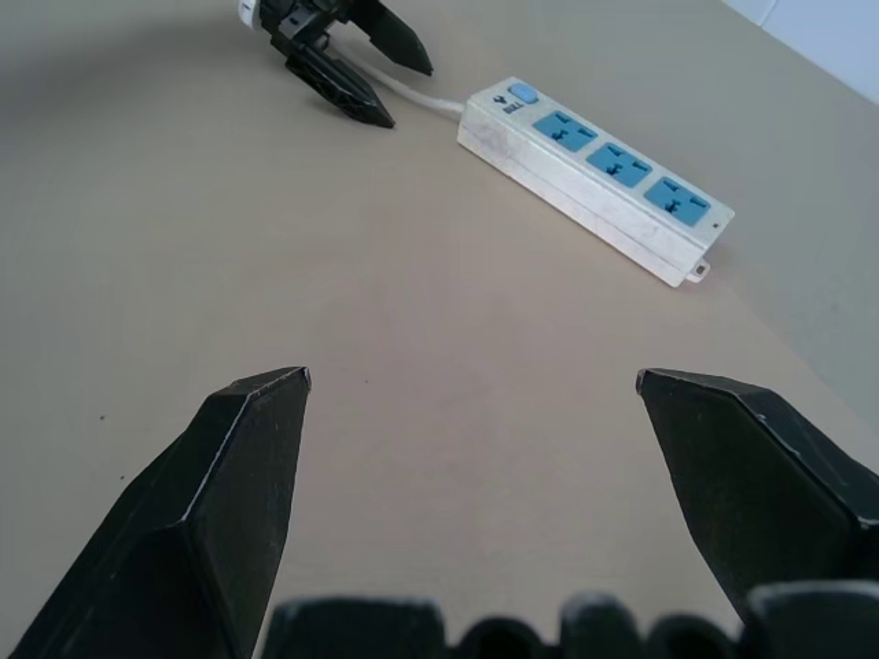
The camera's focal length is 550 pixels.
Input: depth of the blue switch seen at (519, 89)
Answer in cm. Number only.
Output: 37.2
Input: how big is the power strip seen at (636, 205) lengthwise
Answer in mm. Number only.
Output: 173
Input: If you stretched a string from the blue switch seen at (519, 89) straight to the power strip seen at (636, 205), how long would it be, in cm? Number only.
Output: 12.1
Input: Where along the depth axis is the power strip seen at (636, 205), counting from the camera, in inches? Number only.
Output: 12.7
